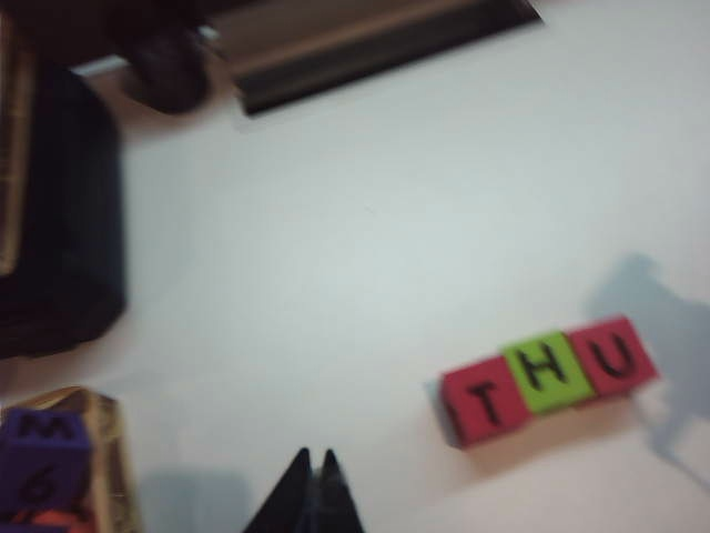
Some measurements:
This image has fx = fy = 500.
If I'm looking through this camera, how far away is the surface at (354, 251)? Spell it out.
Forty-nine centimetres
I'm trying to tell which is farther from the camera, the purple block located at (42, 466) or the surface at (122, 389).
The surface at (122, 389)
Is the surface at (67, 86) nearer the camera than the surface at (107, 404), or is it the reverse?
The surface at (107, 404)
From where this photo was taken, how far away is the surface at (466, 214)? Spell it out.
Fifty centimetres
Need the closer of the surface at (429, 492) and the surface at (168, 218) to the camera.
The surface at (429, 492)
